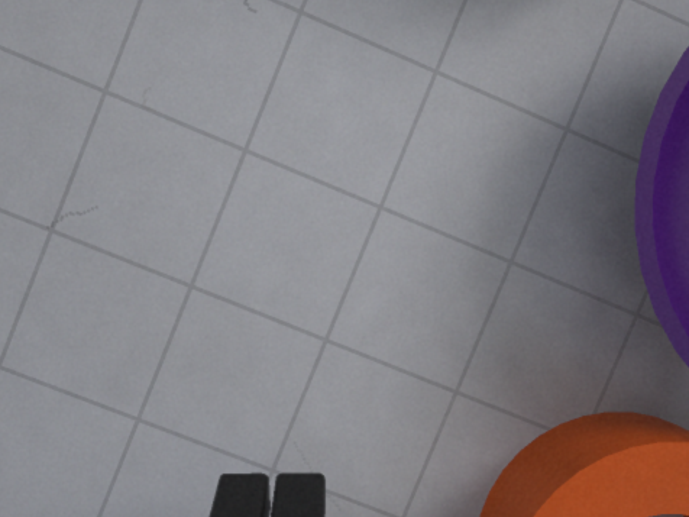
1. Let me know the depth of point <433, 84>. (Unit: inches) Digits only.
5
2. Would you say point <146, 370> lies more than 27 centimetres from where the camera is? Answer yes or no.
No.
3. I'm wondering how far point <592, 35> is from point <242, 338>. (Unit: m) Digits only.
0.09
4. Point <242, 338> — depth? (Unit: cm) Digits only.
11
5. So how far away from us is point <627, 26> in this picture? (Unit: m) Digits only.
0.12
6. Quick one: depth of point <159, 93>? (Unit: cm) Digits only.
11
